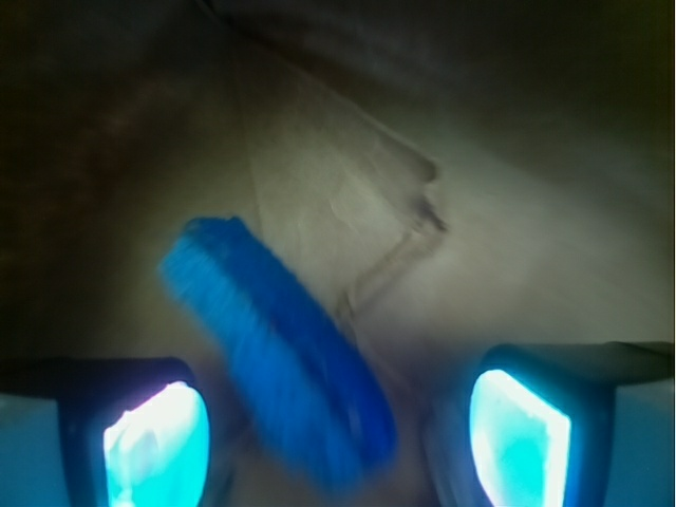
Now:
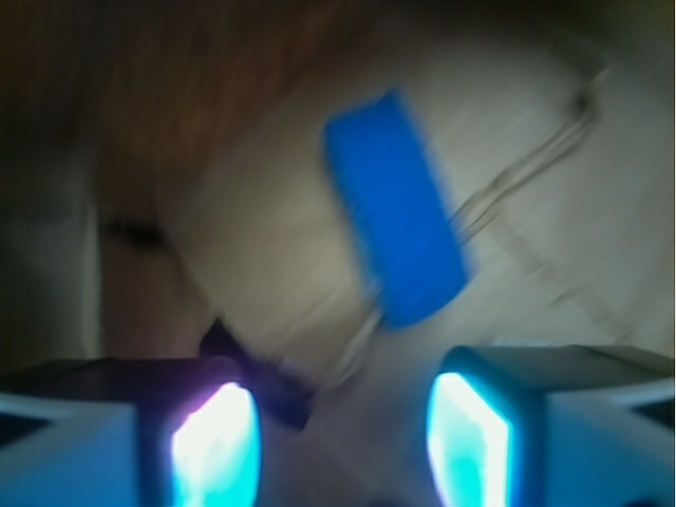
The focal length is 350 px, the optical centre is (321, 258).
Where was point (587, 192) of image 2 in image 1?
[451, 305]
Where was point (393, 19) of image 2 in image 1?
[216, 102]
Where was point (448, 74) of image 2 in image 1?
[283, 170]
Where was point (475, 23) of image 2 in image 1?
[312, 102]
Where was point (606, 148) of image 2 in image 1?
[472, 249]
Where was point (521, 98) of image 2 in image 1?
[369, 196]
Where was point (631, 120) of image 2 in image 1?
[503, 210]
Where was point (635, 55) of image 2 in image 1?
[511, 123]
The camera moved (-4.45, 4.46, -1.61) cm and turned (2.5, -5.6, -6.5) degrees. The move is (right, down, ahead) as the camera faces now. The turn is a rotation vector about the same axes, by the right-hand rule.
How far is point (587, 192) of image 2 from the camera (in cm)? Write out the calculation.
Same point in image 1: (451, 305)
Lens distortion: too large to triangulate
Depth ≈ 11.1 cm
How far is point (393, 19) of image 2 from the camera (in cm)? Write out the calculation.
Same point in image 1: (216, 102)
Lens distortion: too large to triangulate
Depth ≈ 12.9 cm
